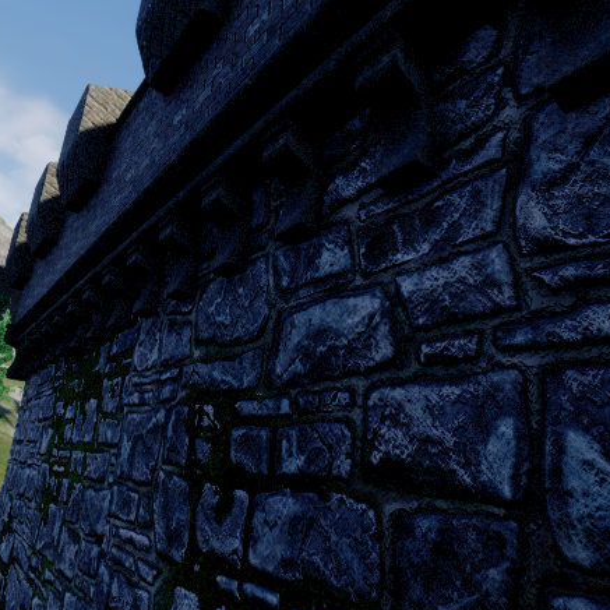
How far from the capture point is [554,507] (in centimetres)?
176

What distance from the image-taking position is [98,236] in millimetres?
6470

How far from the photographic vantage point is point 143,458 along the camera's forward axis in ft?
15.9

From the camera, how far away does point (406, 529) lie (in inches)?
87.7

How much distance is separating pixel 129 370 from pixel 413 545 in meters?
4.64

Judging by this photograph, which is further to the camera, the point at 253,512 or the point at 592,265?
the point at 253,512

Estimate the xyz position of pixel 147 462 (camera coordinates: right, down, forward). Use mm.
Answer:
(-1694, 1694, 4746)

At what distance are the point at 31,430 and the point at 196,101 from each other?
8470mm

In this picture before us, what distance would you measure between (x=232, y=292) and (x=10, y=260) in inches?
426

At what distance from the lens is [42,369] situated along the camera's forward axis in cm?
1007

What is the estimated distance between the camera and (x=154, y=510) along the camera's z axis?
4.37 metres

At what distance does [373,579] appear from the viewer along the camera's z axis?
2.30 metres

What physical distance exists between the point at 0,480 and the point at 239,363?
184ft

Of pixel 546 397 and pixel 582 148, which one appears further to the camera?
pixel 582 148

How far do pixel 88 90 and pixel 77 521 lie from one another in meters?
6.87

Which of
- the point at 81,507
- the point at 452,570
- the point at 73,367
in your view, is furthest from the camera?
the point at 73,367

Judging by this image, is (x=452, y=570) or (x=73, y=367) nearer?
(x=452, y=570)

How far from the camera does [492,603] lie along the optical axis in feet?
6.07

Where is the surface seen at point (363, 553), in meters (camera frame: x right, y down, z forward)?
(0.31, 1.34, 2.39)

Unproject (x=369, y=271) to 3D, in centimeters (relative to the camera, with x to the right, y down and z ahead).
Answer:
(41, -21, 286)

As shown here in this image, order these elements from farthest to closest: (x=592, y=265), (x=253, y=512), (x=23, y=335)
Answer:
(x=23, y=335), (x=253, y=512), (x=592, y=265)

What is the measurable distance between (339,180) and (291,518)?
2.37m

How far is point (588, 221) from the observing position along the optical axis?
6.32ft
